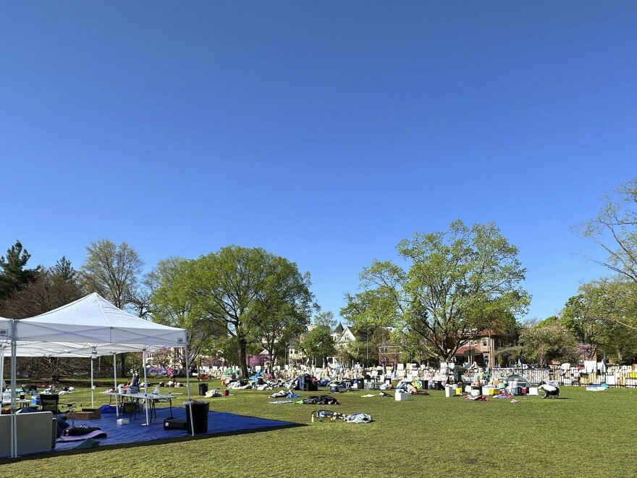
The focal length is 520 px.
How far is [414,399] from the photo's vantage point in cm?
2236

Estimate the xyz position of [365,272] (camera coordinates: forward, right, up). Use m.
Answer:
(43.53, 3.92, -2.83)

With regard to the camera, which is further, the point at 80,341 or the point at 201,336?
the point at 201,336

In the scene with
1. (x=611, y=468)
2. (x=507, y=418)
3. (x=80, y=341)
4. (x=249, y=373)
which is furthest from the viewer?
(x=249, y=373)

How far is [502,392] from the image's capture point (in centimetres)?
2386

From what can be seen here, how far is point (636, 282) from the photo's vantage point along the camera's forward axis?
33.6m

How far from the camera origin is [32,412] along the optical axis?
397 inches

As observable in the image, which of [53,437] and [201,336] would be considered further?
[201,336]

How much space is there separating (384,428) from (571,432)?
4.20 metres

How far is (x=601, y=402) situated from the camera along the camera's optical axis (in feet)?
66.2

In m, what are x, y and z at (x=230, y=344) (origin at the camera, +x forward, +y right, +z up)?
(44.22, -7.51, -8.99)

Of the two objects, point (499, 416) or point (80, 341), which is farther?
point (499, 416)

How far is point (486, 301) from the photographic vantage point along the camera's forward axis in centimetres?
3909

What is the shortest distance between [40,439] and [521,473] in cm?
847

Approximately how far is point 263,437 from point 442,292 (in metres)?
31.4

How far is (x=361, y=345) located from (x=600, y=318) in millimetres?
31482

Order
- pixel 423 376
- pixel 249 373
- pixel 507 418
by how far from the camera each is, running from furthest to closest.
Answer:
pixel 249 373 → pixel 423 376 → pixel 507 418

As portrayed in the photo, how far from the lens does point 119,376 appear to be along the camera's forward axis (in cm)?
5272

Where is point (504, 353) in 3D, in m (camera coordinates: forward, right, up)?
(72.62, 26.12, -15.98)

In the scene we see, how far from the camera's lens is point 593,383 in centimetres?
3244

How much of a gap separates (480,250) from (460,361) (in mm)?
40406

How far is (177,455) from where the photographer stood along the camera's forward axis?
920cm

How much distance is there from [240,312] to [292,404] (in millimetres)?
25718
